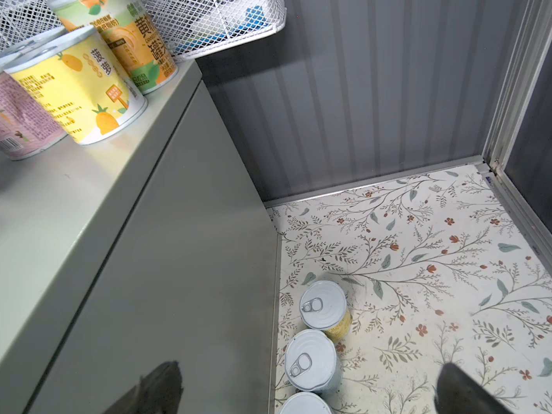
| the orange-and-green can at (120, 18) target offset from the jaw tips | 17 centimetres to the left, 14 centimetres up, 24 centimetres forward. |
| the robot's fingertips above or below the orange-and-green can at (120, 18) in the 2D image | Below. |
